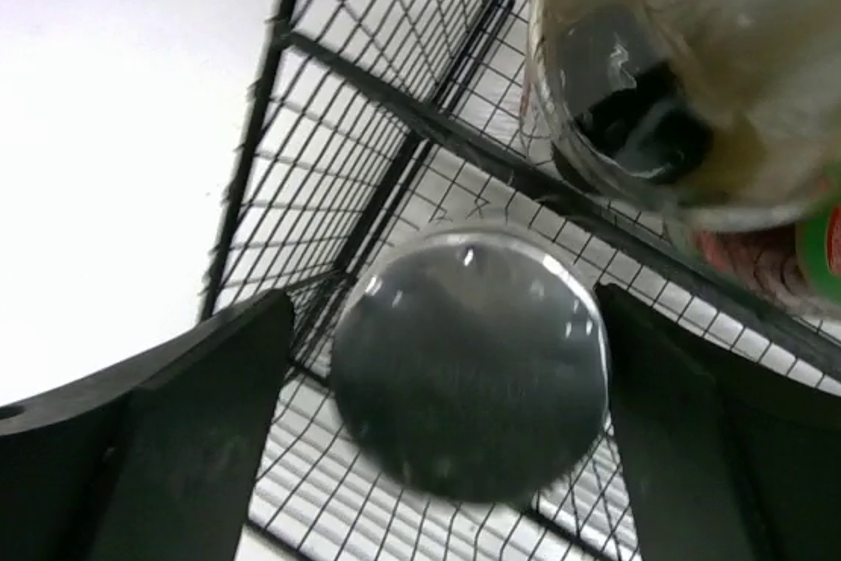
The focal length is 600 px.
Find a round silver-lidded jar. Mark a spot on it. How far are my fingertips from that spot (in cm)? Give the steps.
Where the fingertips would meet: pixel (441, 298), depth: about 14.9 cm
Round silver-lidded jar: pixel (470, 384), depth: about 11.5 cm
Ahead = object depth - fingertip depth = 11.5 - 14.9 = -3.4 cm
Right of the fingertips: about 0.7 cm
Down from the fingertips: about 1.2 cm
Distance = sqrt(ahead^2 + right^2 + down^2) = sqrt((-3.4)^2 + 0.7^2 + 1.2^2) = 3.7 cm
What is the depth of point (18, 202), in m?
0.33
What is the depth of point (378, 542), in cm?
31.4
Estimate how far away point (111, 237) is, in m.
0.32
